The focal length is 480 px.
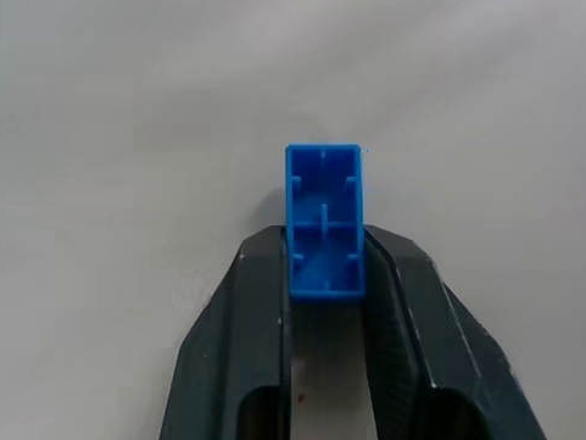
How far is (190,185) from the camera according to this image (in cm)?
11.3

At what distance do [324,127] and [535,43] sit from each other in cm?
6.4

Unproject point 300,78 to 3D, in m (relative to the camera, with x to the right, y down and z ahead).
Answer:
(0.002, -0.036, 0.122)

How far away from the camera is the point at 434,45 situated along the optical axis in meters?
0.127

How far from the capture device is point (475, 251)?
0.104 metres

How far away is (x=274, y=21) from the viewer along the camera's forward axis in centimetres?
12.9

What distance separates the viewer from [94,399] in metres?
0.098

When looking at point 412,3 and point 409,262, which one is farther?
point 412,3

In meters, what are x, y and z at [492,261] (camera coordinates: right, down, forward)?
(0.043, 0.009, 0.104)

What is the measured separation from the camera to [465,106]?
4.72 inches

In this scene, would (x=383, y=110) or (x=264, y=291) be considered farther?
(x=383, y=110)

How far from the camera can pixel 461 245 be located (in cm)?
10.4

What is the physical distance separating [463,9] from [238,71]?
6.5cm

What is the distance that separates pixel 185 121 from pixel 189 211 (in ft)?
0.081

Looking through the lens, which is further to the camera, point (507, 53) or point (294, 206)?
point (507, 53)

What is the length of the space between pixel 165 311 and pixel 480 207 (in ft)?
0.240

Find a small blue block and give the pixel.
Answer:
(324,222)

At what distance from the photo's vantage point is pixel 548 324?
0.100m
